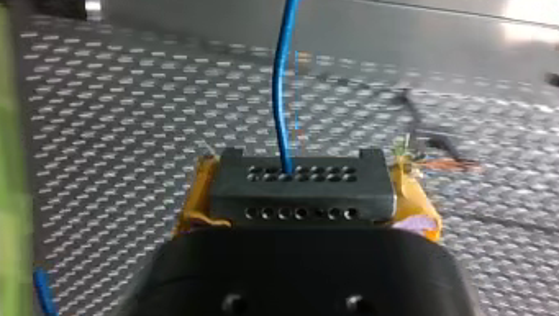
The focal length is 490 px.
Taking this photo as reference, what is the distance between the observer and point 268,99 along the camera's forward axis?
1.598 feet

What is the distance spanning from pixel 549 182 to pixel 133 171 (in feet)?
1.41

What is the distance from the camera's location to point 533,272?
52.0cm

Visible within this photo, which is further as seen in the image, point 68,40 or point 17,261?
point 17,261

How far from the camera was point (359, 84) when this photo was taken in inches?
18.48

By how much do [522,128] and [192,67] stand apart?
323 millimetres

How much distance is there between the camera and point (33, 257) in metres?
0.60

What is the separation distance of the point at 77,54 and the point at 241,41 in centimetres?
16.3

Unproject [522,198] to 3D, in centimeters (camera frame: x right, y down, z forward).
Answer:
(24.6, 4.2, 49.1)

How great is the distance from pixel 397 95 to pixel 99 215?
35.1 cm

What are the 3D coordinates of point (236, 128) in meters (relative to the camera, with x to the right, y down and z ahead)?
(-0.043, -0.030, 0.503)

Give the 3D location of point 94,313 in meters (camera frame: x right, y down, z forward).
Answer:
(-0.226, 0.191, 0.620)

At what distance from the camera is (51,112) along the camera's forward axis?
52.2cm

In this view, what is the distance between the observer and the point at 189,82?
49.0 cm

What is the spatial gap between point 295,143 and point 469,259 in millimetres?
226

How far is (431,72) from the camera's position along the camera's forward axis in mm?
456

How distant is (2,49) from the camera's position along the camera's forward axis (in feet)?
1.65

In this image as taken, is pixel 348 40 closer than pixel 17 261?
Yes

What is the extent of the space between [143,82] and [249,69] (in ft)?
0.35

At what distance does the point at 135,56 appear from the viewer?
0.49 metres

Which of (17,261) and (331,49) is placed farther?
(17,261)
